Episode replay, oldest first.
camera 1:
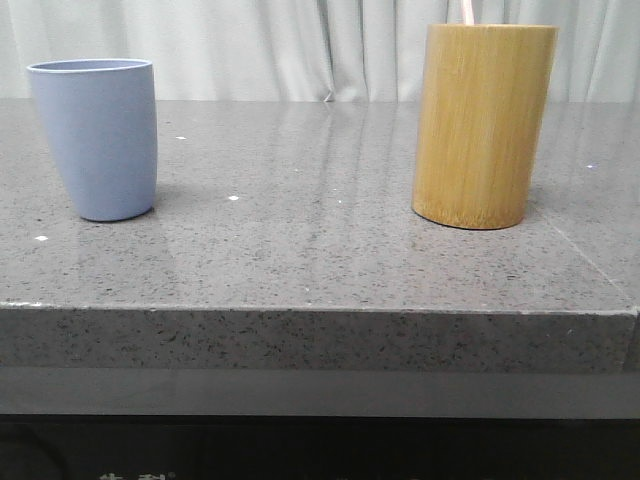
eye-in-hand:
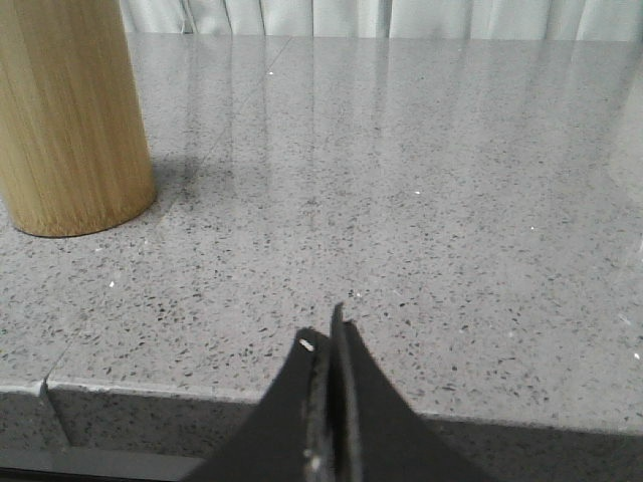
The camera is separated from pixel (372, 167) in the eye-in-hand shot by 13.6 inches.
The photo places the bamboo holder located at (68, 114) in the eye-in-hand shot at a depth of 9.4 inches.
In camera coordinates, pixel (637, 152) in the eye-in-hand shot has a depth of 14.3 inches.
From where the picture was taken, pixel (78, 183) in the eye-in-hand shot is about 10.0 inches away.
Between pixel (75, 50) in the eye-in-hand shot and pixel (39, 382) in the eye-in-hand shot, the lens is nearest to pixel (39, 382) in the eye-in-hand shot.
